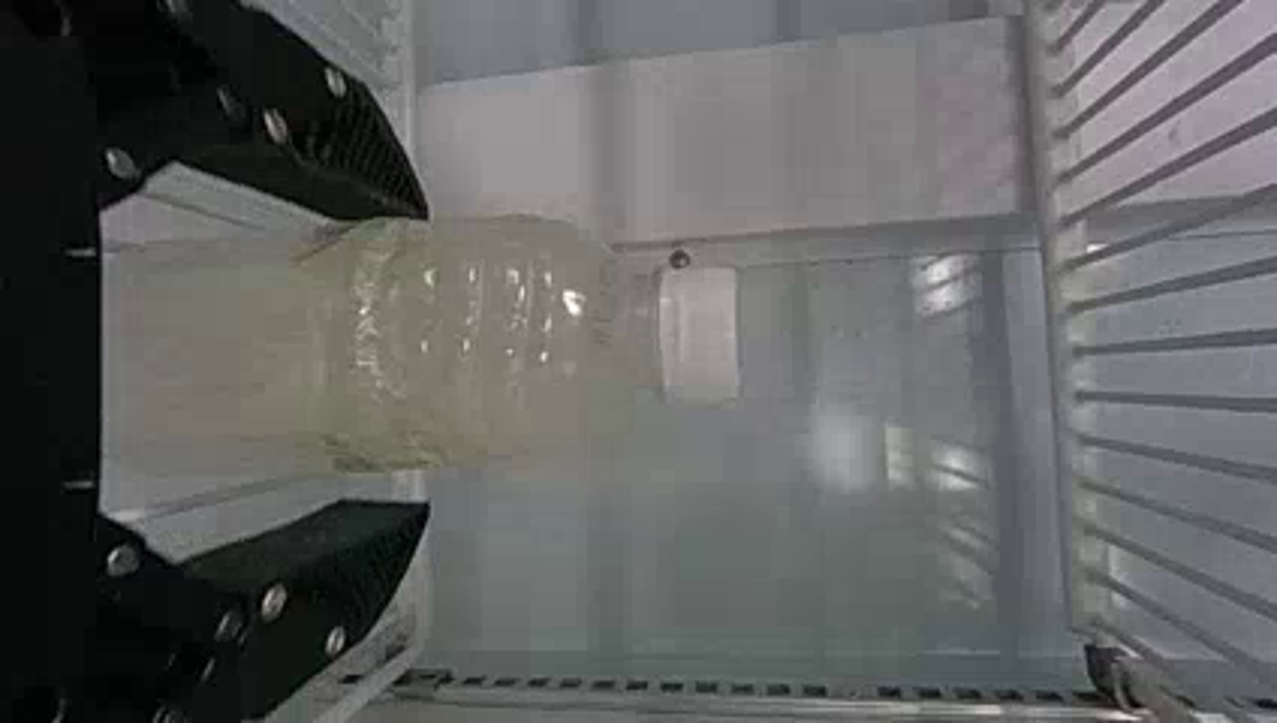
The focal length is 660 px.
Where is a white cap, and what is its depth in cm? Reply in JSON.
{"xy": [697, 290], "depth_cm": 14.3}
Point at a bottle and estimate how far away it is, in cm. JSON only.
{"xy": [441, 341], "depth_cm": 14.9}
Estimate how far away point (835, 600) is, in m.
0.290
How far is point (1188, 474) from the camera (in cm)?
26.3
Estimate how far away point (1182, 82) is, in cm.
25.3
